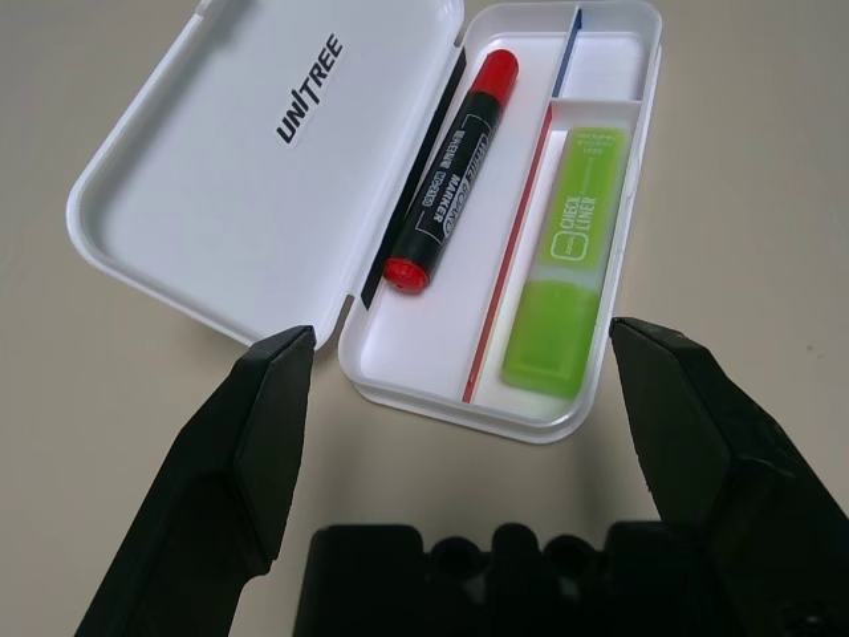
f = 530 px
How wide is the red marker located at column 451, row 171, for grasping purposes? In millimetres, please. Looks like 17 millimetres.
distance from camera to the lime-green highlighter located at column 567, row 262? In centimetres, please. It's 18.1 centimetres away.
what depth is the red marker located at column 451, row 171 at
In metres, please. Roughly 0.206 metres.
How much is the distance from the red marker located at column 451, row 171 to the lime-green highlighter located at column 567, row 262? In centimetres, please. Close to 6.0 centimetres.
